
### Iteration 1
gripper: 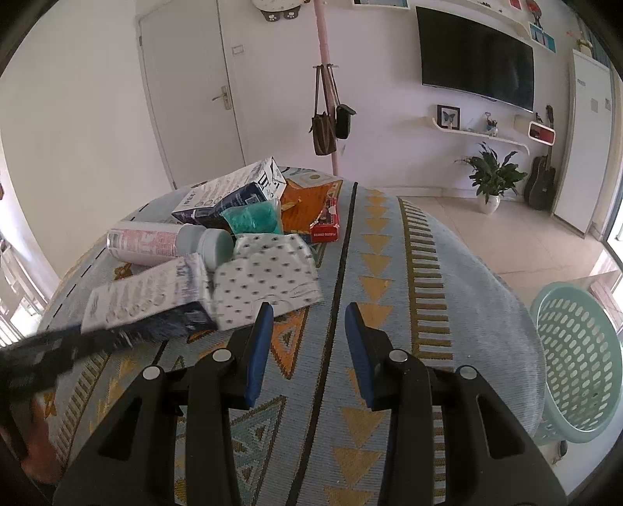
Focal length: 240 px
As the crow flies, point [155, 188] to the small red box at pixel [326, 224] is 2060 millimetres.
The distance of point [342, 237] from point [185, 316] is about 167 millimetres.
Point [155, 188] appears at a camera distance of 1694 millimetres.

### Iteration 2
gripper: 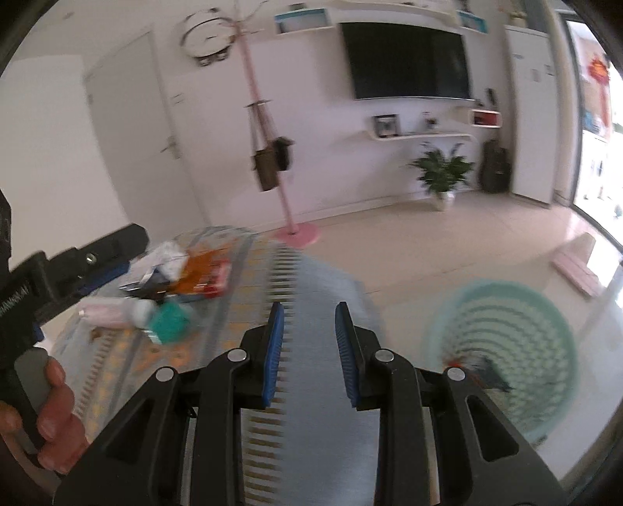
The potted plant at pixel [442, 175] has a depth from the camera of 1474 millimetres.
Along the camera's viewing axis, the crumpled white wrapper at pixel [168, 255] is 289 millimetres out.
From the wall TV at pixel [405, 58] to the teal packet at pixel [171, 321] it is 1934 millimetres.
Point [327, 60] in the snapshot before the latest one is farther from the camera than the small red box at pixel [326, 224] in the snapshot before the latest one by 810 millimetres.
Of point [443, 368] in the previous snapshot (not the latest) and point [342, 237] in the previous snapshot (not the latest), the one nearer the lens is point [443, 368] in the previous snapshot (not the latest).
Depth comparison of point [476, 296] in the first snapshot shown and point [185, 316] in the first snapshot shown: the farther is point [476, 296] in the first snapshot shown.
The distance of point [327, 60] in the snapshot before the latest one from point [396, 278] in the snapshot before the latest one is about 1416 millimetres.
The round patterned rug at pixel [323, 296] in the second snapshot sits 274 millimetres from the camera.
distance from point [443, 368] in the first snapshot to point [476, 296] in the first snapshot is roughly 78 millimetres
